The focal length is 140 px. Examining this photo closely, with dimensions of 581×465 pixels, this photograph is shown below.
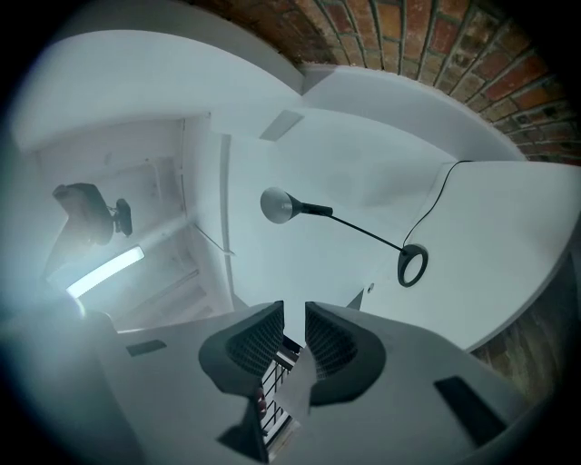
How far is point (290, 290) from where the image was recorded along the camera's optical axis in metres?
1.168

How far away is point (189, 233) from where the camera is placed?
195.7 cm

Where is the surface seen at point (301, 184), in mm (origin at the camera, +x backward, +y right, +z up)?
(-738, 33, 278)

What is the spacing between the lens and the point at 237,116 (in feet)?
1.958

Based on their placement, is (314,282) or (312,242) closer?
(312,242)

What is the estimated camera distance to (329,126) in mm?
537

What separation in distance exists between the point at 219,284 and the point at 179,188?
1634mm

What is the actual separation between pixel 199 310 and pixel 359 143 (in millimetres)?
4740

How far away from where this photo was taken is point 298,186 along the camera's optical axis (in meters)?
0.753

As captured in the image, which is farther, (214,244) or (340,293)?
(214,244)

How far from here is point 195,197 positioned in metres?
1.377

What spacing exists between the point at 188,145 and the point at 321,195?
5.073 ft

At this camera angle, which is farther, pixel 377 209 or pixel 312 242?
pixel 312 242

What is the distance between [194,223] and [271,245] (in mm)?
1400

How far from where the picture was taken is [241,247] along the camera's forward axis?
1.322m

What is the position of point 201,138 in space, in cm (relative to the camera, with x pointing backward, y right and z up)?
(-94.8, -85.4, 87.4)

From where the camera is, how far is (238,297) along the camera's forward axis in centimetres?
199.7

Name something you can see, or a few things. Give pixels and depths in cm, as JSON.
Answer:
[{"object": "shade", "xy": [278, 206], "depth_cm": 51.3}]
